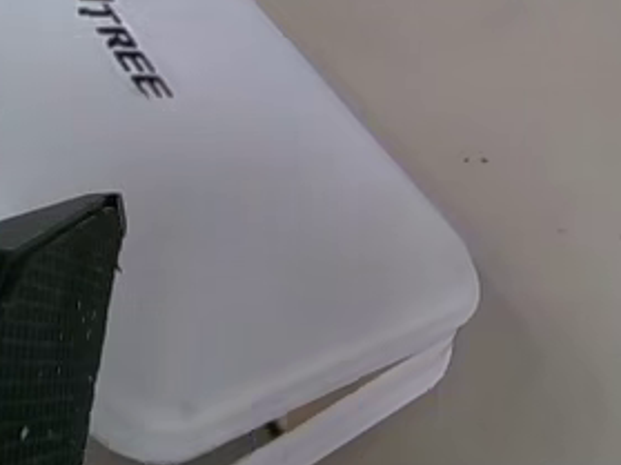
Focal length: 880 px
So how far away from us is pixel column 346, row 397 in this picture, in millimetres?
160
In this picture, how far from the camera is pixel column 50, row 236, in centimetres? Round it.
8
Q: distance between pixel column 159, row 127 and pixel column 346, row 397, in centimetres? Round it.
6
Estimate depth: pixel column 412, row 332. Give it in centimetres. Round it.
15
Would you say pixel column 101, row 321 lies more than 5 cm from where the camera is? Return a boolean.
True
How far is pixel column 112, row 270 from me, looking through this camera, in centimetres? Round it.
10
